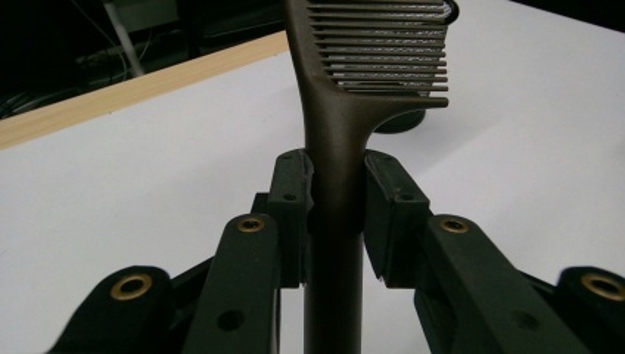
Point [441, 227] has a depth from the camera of 7cm.
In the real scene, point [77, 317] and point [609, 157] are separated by 37cm, point to point.
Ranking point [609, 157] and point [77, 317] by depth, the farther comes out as point [609, 157].
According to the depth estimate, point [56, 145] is 29cm from the camera.
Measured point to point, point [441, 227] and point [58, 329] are 22cm apart.
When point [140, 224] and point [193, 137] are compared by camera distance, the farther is point [193, 137].
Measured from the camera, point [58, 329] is 18cm away.
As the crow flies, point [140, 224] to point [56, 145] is 14cm.
